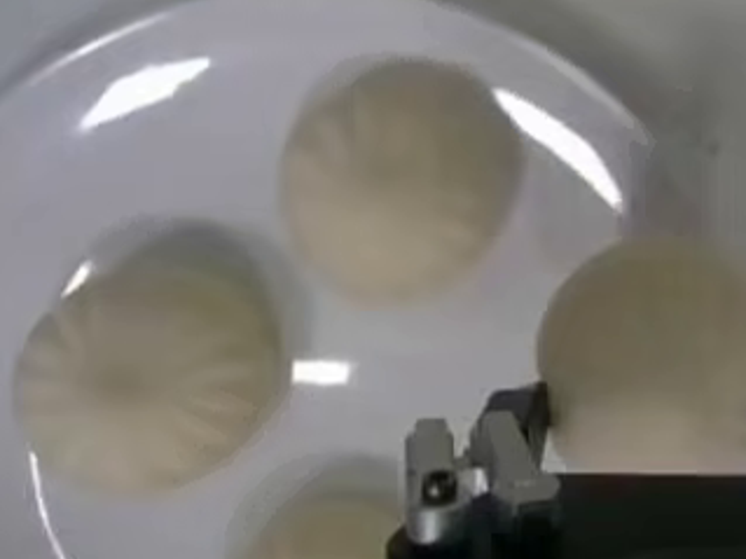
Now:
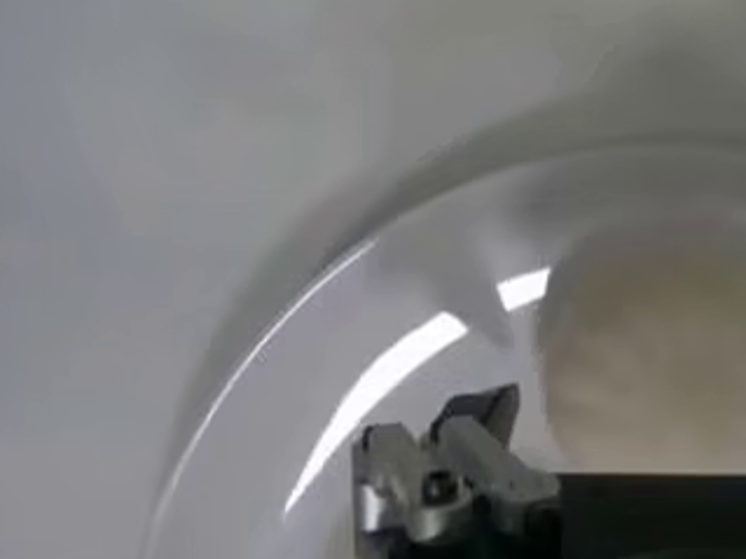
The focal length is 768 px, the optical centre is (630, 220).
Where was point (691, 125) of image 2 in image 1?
[438, 70]
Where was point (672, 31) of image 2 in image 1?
[445, 2]
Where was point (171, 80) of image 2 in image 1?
out of view
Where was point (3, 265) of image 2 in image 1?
out of view
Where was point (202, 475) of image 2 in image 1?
out of view
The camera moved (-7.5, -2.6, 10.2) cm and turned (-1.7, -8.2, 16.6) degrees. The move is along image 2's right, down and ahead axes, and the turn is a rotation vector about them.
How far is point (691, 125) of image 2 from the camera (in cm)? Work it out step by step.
In image 1: (438, 70)
Lens distortion: small
Corrected for the turn = (438, 70) rotated by (1.7, 8.2, -16.6) degrees = (512, 95)
Disparity in x = 512 - 691 = -179 px
Pixels from centre = 512 - 630 = -118 px
Depth = (focal length * move right - pixels from centre * move ahead) / disparity = (768 * (-7.5) - (-118) * 10.2) / (-179) = (-5760 - (-1203.6)) / (-179) = -4556.4 / (-179) = 25.5 cm
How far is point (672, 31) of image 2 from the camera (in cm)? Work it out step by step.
In image 1: (445, 2)
Lens distortion: small
Corrected for the turn = (445, 2) rotated by (1.7, 8.2, -16.6) degrees = (500, 29)
Disparity in x = 500 - 672 = -172 px
Pixels from centre = 500 - 630 = -130 px
Depth = (focal length * move right - pixels from centre * move ahead) / disparity = (768 * (-7.5) - (-130) * 10.2) / (-172) = (-5760 - (-1326)) / (-172) = -4434 / (-172) = 25.8 cm
